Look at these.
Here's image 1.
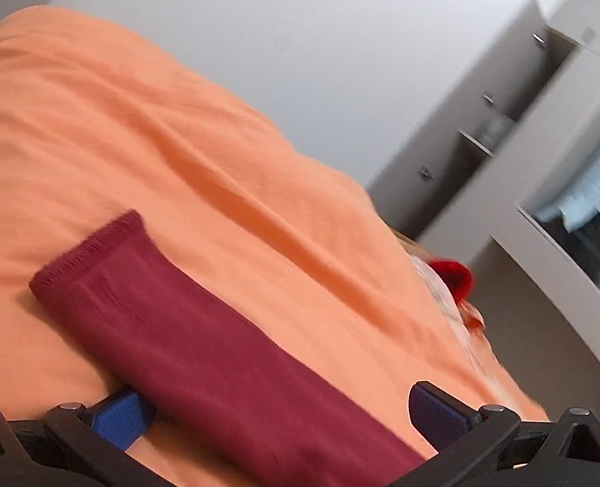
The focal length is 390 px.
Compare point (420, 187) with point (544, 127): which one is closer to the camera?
point (544, 127)
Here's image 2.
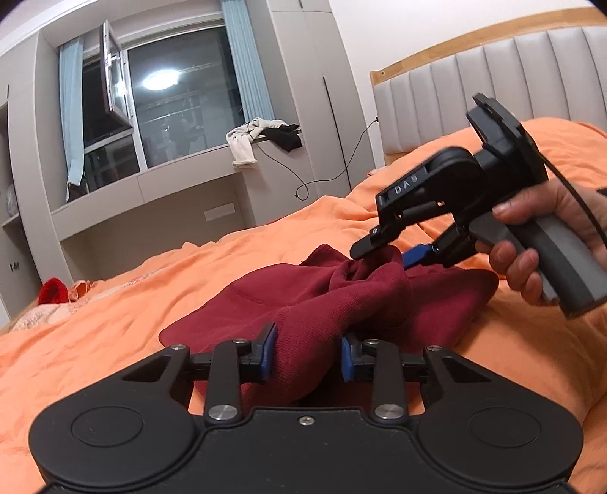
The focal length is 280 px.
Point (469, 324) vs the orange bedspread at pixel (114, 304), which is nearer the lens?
point (469, 324)
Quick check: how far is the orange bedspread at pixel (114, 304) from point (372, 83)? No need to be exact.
1.7 m
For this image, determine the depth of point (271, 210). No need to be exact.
1.8 m
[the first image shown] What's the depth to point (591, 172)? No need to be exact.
1.8 m
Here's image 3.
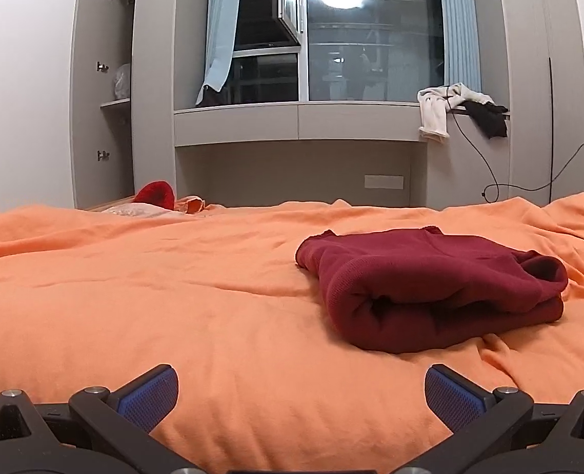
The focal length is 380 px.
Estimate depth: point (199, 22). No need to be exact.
2.2 m
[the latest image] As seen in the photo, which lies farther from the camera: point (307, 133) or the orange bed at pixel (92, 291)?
point (307, 133)
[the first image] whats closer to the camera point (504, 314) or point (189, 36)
point (189, 36)
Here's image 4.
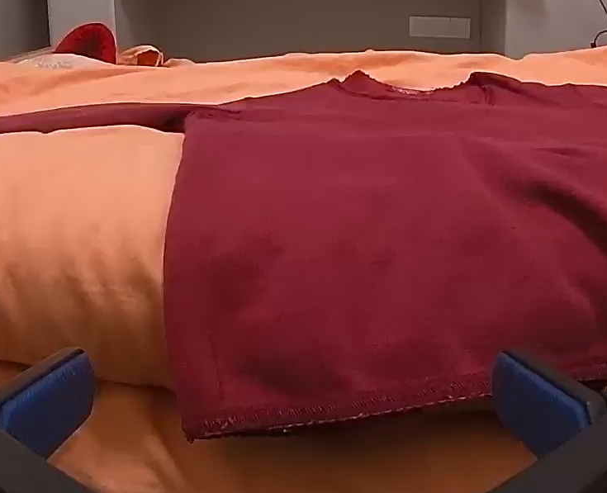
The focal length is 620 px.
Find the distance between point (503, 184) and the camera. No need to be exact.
0.3 m
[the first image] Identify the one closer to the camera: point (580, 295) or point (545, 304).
point (580, 295)
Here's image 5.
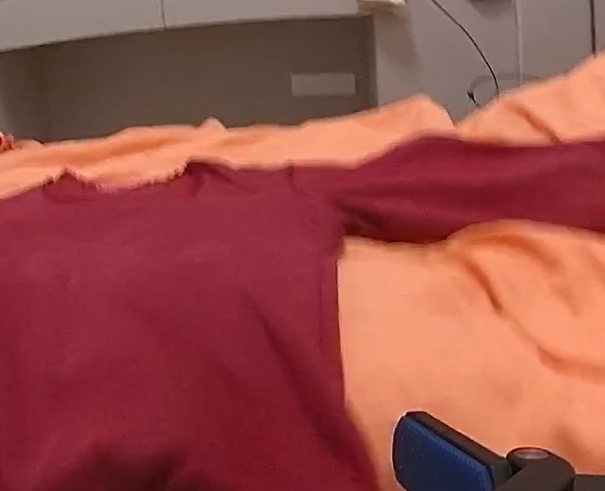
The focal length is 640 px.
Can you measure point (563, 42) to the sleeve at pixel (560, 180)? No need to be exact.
1.6 m
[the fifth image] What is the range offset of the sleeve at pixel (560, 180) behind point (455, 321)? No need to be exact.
0.2 m
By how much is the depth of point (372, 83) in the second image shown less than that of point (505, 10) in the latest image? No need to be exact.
0.4 m
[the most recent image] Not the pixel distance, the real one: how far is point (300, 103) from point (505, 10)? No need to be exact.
0.9 m
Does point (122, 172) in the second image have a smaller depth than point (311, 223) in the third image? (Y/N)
N
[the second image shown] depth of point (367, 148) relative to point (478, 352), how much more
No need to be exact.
1.8 m
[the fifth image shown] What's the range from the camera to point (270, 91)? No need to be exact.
2.5 m
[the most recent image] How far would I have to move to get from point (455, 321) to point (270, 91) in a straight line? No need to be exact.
2.3 m
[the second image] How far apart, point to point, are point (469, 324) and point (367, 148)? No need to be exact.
2.1 m
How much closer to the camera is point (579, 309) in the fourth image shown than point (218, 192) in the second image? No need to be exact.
1.9 m
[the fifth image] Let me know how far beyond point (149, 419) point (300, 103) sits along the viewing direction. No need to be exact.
2.3 m
